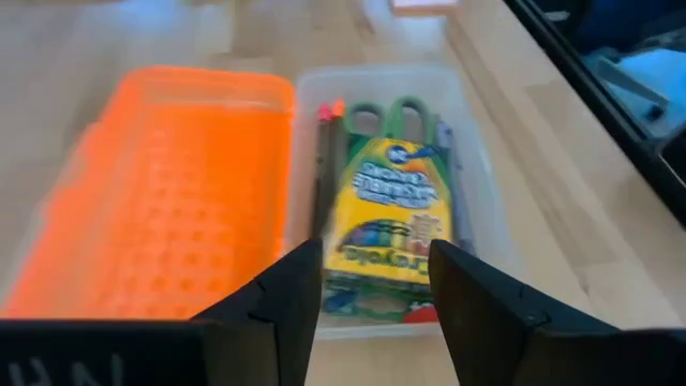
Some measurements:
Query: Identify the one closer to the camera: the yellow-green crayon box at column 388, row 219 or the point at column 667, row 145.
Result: yellow-green crayon box at column 388, row 219
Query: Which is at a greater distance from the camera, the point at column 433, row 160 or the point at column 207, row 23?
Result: point at column 207, row 23
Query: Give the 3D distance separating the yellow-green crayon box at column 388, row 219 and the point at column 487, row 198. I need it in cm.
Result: 8.1
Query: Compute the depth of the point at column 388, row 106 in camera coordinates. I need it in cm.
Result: 30.7
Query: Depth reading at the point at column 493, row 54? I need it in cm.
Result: 36.3
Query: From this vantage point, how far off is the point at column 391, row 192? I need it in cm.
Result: 21.7
